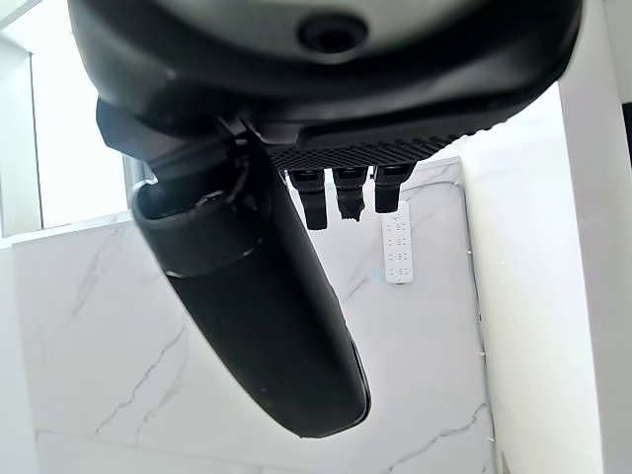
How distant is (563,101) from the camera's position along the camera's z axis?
0.24 meters

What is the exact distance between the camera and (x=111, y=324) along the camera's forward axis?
1065 millimetres

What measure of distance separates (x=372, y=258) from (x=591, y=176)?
0.56 meters

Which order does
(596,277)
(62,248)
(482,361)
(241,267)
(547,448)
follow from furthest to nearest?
(62,248), (482,361), (547,448), (596,277), (241,267)

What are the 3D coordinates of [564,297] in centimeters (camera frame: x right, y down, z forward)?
(24.3, 4.8, 29.0)

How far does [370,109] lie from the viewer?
0.167 ft

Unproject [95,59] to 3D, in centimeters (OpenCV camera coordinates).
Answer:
(-3.2, -2.8, 4.3)

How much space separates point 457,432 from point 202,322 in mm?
850

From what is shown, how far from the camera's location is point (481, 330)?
2.275 feet

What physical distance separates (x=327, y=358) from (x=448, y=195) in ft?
2.41

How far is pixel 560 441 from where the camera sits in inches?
13.30

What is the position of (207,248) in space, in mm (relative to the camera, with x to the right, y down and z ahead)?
(-21, 0, 58)

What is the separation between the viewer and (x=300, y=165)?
7.5 cm

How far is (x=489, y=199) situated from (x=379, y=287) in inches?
12.98

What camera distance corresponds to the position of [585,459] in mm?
273

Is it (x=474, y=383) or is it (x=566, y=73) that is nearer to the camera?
(x=566, y=73)

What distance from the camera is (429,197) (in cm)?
73.3

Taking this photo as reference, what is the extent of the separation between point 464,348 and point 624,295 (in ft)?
1.76

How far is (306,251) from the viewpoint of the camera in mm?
70

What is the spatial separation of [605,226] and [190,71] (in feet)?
0.99

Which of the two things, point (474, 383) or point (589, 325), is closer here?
point (589, 325)

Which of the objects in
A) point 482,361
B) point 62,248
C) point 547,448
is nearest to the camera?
point 547,448

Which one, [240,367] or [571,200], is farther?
[571,200]
